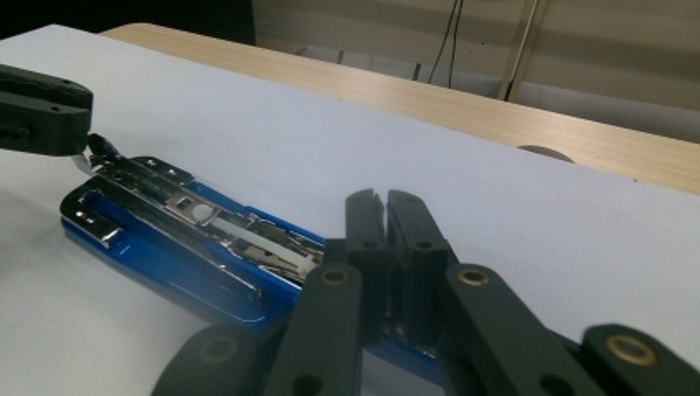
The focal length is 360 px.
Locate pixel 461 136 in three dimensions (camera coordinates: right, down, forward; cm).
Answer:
(7.6, -4.1, 24.2)

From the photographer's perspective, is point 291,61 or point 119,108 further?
point 291,61

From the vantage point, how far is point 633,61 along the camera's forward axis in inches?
42.72

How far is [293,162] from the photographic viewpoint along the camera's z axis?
223 millimetres

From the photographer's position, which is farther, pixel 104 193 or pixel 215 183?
pixel 215 183

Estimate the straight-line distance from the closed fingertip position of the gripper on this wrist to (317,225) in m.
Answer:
0.077

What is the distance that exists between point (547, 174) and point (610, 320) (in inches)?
3.70

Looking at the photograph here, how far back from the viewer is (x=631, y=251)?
0.169m

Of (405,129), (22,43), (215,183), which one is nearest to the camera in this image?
(215,183)

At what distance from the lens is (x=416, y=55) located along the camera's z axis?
4.336ft

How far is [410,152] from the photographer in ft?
0.752

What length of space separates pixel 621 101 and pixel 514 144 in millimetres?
1207

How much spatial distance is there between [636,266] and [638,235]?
22mm

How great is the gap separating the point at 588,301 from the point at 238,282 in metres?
0.145

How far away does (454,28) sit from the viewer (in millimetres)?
1213

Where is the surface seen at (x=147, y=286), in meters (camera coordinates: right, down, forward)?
(-0.090, 0.040, 0.159)

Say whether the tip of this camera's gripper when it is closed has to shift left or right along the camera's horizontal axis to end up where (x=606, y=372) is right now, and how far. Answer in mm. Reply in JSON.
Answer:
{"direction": "right", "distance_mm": 25}

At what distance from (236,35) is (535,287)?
47.03 inches

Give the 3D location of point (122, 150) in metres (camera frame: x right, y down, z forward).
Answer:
(-0.149, -0.031, 0.235)

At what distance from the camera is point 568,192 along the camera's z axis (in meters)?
0.200

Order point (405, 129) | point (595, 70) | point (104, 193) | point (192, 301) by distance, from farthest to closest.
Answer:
point (595, 70) > point (405, 129) > point (104, 193) > point (192, 301)

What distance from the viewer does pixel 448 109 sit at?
0.311 metres

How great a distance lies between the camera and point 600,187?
20.3 cm

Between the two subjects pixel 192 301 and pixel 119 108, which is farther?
pixel 119 108

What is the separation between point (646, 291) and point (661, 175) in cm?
13.6

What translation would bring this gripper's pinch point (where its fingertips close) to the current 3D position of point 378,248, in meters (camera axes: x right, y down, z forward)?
(-0.003, 0.004, -0.036)

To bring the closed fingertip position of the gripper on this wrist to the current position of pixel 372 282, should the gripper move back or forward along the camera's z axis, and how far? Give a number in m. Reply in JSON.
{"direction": "back", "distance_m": 0.036}
